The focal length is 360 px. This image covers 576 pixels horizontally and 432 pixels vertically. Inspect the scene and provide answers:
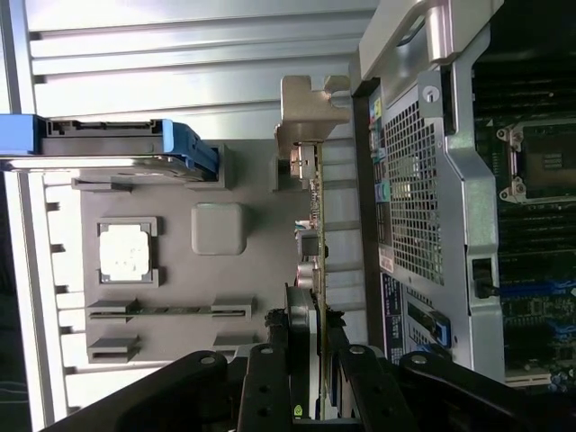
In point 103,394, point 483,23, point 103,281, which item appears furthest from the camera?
point 103,394

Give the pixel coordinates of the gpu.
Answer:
[316,233]

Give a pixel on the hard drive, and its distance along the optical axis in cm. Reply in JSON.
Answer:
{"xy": [109, 148], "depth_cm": 18.1}

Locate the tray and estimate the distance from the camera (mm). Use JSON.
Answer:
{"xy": [179, 189], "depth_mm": 330}

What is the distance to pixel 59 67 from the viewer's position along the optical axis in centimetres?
33.2

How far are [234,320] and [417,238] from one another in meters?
0.17

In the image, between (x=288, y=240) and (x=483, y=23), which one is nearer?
(x=483, y=23)

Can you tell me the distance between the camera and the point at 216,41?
0.33 m

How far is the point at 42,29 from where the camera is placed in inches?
12.99

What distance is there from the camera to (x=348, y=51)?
333mm

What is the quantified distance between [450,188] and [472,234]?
27 mm

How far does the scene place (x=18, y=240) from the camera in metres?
0.34

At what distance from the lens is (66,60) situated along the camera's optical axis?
332 mm

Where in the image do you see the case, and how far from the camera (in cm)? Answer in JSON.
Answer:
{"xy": [424, 179], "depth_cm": 21.5}

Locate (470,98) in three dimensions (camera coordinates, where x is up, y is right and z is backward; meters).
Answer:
(0.064, 0.097, -0.185)

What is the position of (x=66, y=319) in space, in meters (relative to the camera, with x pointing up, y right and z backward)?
(-0.096, -0.215, -0.341)

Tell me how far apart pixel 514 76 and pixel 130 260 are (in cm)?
38.4

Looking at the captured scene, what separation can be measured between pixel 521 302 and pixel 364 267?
0.496 ft

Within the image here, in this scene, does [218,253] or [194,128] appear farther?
[194,128]

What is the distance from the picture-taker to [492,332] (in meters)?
0.17

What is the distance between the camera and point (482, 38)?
0.602 ft

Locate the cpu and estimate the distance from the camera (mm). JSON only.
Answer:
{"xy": [125, 252], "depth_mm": 316}
